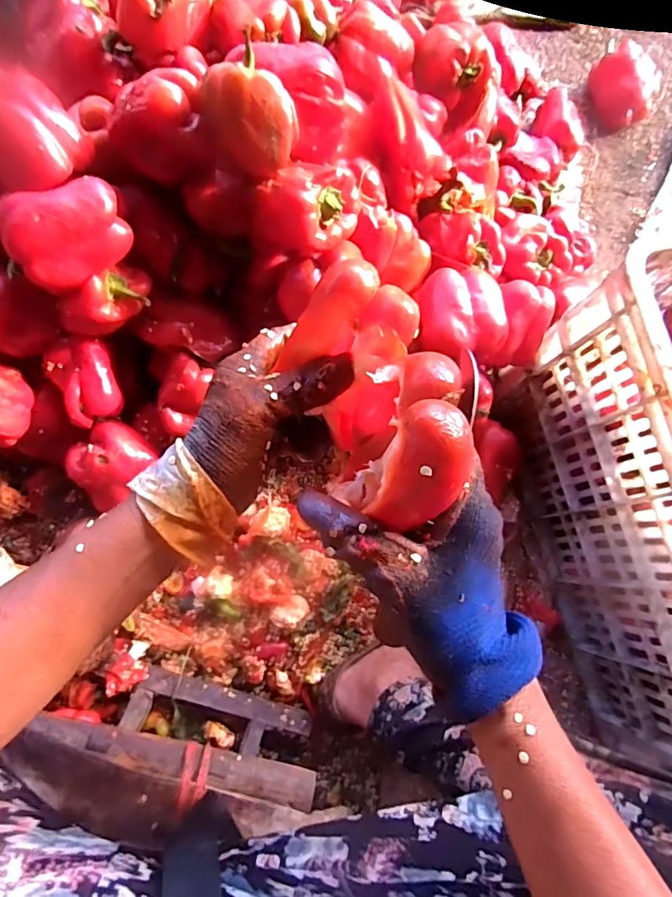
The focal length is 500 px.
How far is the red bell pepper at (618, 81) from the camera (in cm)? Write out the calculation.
Edge pixels: (622, 40), (622, 130)
Physical span: about 14.7 cm
Span in the image = 130 - 40 = 90 px
Distance from the camera = focal length * physical span / span in the image = 500 * 14.7 / 90 = 81.7 cm
